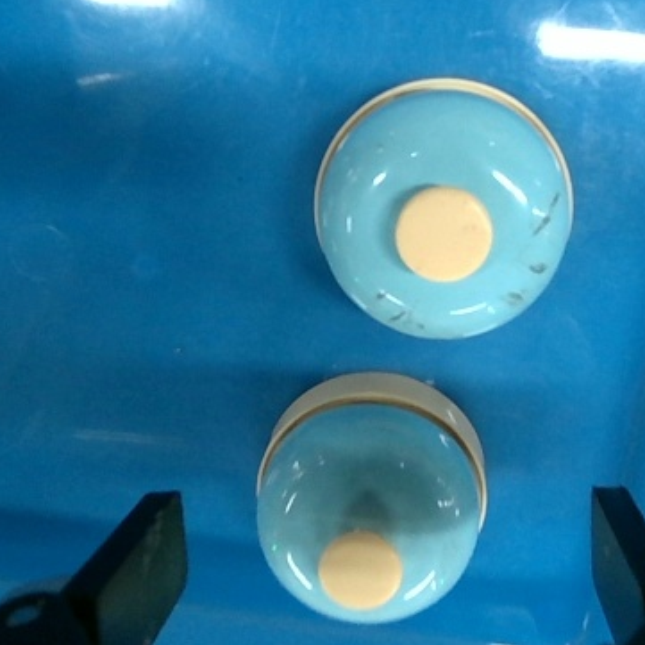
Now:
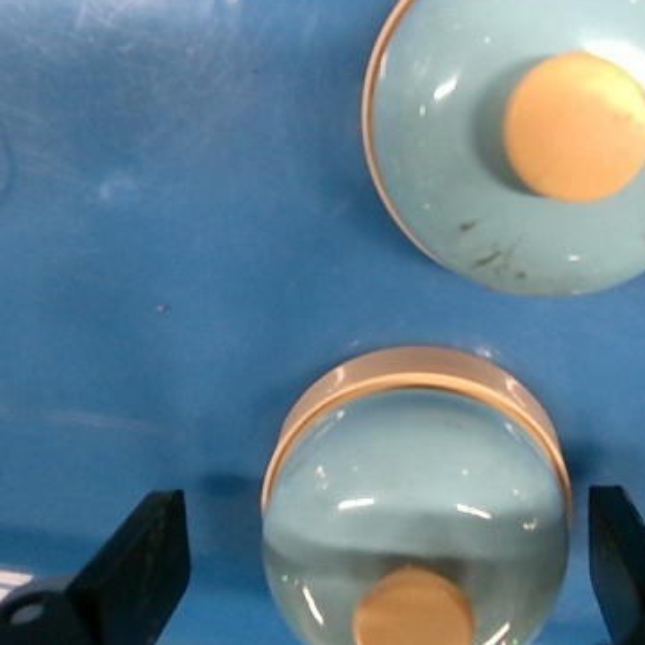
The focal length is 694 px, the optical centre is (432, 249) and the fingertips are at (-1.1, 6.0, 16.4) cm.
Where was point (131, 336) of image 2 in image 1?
[157, 372]
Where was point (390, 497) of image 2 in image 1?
[343, 482]
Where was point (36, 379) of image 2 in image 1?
[89, 408]
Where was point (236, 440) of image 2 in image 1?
[239, 446]
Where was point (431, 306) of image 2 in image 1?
[376, 341]
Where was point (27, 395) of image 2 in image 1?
[83, 421]
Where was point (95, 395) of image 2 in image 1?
[133, 418]
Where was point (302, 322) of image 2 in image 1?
[283, 356]
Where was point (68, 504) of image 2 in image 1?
[115, 499]
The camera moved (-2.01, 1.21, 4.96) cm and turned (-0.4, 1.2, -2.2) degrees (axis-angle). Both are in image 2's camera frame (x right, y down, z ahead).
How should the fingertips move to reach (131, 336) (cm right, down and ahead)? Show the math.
Match in image 1: (157, 372)
Lens distortion: small
Without the rotation = (157, 372) rotated by (0.4, -1.2, 2.2) degrees = (136, 357)
Parallax in y = 357 - 336 = 21 px
Pixels from centre = 357 - 249 = 108 px
Depth = (focal length * move down - pixels from centre * move ahead) / parallax = (694 * 1.21 - 108 * 4.96) / 21 = (839.74 - 535.68) / 21 = 304.06 / 21 = 14.5 cm
Right of the camera = (x - centre x) * depth / focal length = (131 - 432) * 14.5 / 694 = -6.3 cm
Down from the camera = (y - centre y) * depth / focal length = (336 - 249) * 14.5 / 694 = 1.8 cm
Offset = (right, down, depth) - fingertips = (-6.3, 1.8, 14.5) - (-1.1, 6.0, 16.4) = (-5.2, -4.2, -1.9) cm
If I closed now, would that point be between the fingertips? no
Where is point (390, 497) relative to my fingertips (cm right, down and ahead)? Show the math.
Match in image 1: (343, 482)
Lens distortion: small
Without the rotation = (343, 482) rotated by (0.4, -1.2, 2.2) degrees = (320, 473)
Parallax in x = 320 - 390 = -70 px
Pixels from centre = 320 - 432 = -112 px
Depth = (focal length * move right - pixels from centre * move ahead) / parallax = (694 * (-2.01) - (-112) * 4.96) / (-70) = (-1394.94 - (-555.52)) / (-70) = -839.42 / (-70) = 12.0 cm
Right of the camera = (x - centre x) * depth / focal length = (390 - 432) * 12.0 / 694 = -0.7 cm
Down from the camera = (y - centre y) * depth / focal length = (497 - 249) * 12.0 / 694 = 4.3 cm
Offset = (right, down, depth) - fingertips = (-0.7, 4.3, 12.0) - (-1.1, 6.0, 16.4) = (0.4, -1.7, -4.4) cm
If I closed now, would that point be between the fingertips? no
